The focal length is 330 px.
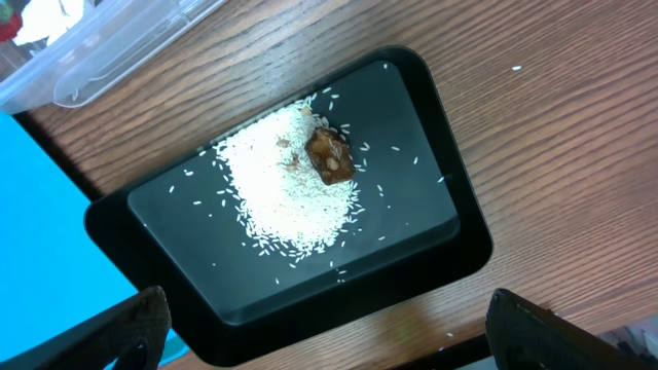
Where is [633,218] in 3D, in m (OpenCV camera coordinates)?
(0.270, 0.030, 0.290)

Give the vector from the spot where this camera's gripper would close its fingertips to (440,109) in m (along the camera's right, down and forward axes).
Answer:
(0.076, -0.084, 0.126)

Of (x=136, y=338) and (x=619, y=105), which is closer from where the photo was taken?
(x=136, y=338)

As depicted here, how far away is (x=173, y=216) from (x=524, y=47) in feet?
1.011

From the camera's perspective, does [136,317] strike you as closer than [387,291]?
Yes

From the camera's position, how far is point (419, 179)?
0.276 meters

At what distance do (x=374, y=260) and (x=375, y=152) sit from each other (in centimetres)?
10.3

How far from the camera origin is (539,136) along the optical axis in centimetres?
26.4

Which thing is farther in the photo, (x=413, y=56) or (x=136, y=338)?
(x=413, y=56)

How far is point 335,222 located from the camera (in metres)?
0.289

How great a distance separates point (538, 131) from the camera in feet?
0.860

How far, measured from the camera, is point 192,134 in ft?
0.865

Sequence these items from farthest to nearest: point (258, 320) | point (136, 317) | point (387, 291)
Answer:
point (258, 320) > point (387, 291) > point (136, 317)

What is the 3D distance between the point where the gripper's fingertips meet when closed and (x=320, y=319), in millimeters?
224

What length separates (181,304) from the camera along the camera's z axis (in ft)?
0.978

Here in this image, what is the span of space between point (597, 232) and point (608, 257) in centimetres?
3.1

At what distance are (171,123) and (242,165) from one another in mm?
63

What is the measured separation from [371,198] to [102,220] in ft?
0.701

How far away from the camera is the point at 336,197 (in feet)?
0.916

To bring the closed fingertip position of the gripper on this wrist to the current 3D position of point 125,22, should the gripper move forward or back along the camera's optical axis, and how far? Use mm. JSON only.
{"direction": "forward", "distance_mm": 71}

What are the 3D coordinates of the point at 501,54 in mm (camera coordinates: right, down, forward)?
(128, -94, 242)

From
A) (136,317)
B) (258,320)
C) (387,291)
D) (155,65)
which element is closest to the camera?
(136,317)

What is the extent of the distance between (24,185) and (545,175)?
43.4 cm

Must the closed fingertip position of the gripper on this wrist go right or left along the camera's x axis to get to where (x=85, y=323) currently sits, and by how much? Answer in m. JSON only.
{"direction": "left", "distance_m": 0.051}

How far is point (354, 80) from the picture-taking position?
0.245 metres

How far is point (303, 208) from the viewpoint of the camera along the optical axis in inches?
11.13

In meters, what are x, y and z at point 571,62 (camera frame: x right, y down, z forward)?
(0.180, -0.090, 0.243)
